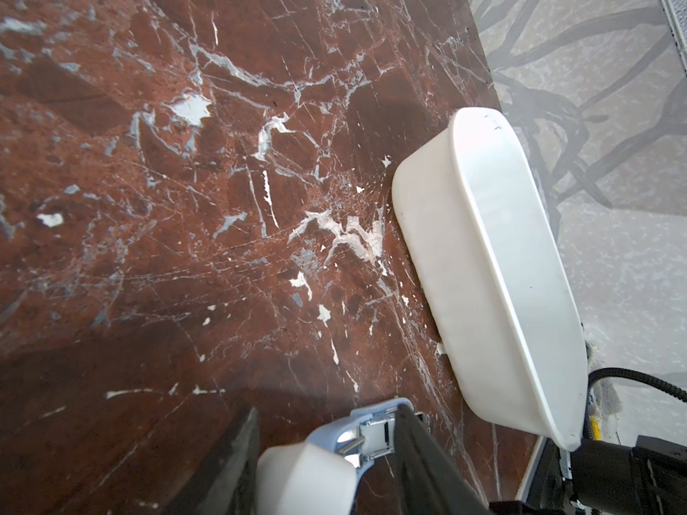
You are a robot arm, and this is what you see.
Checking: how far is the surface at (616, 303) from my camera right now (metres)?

About 0.546 metres.

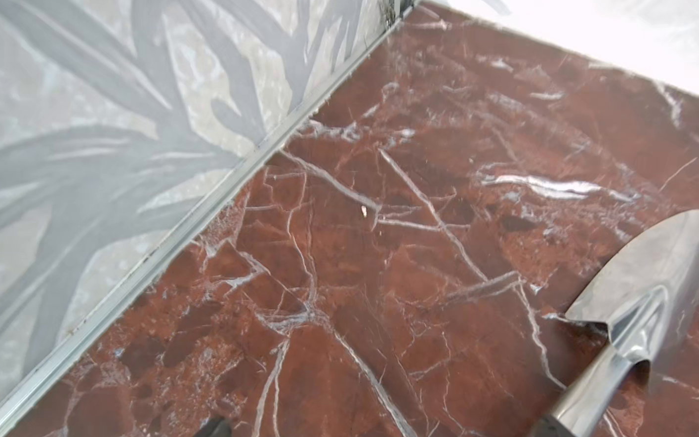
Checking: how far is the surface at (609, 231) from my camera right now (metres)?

About 0.242 metres.

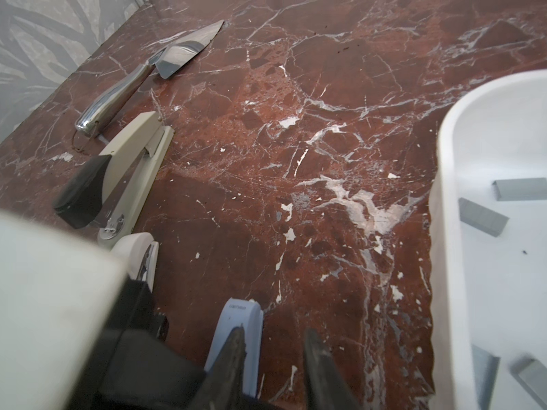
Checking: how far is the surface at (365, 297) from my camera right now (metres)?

About 0.153 metres.

